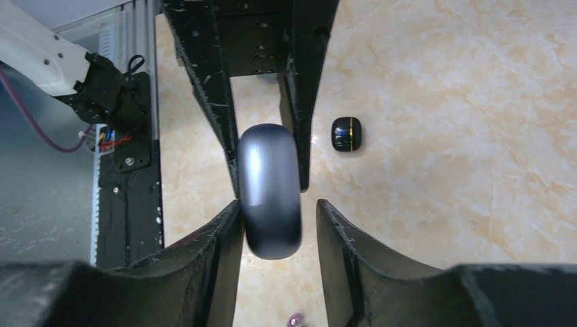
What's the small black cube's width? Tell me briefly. For the small black cube, the width is 0.043 m.
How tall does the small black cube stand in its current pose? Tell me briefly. The small black cube rises 0.024 m from the tabletop.
